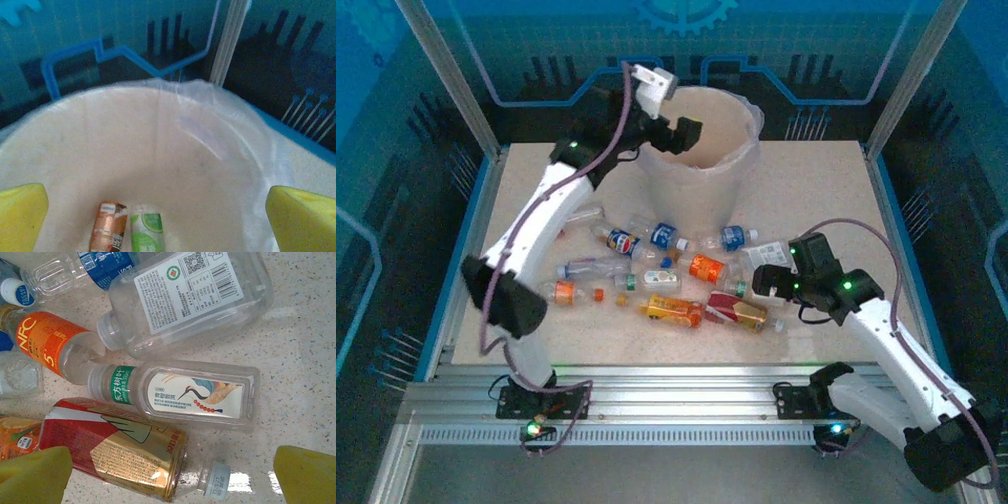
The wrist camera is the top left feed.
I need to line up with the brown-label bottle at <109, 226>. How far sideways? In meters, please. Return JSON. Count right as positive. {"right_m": -0.083}
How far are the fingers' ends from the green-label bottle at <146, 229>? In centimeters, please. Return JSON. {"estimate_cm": 34.7}
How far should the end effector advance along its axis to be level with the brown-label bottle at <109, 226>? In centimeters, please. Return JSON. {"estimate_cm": 19.1}
